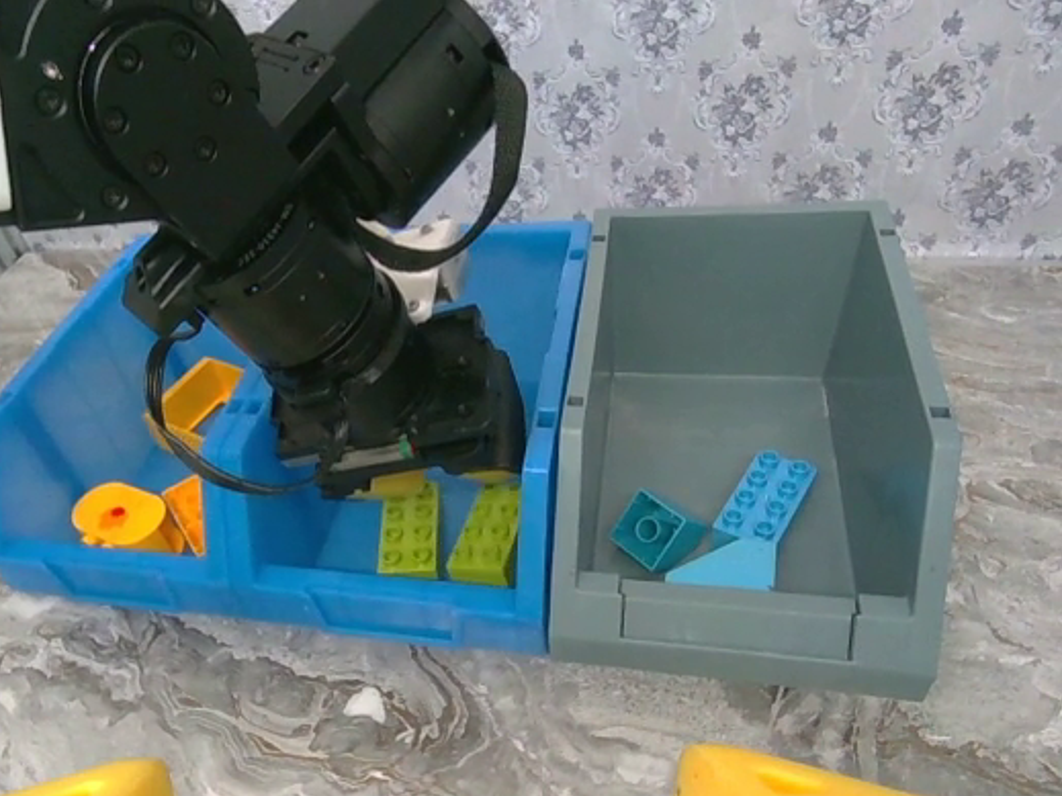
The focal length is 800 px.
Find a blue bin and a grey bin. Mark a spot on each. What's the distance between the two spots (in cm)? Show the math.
Blue bin: at (371, 600), depth: about 37.2 cm
Grey bin: at (739, 303), depth: about 47.1 cm
Offset in the image plane: about 26.7 cm
Depth offset = 47.1 - 37.2 = 9.9 cm
Straight-line distance = sqrt(offset in the image plane^2 + depth offset^2) = sqrt(26.7^2 + 9.9^2) = 28.5 cm
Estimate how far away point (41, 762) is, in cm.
40.1
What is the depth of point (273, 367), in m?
0.283
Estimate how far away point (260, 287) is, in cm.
24.5
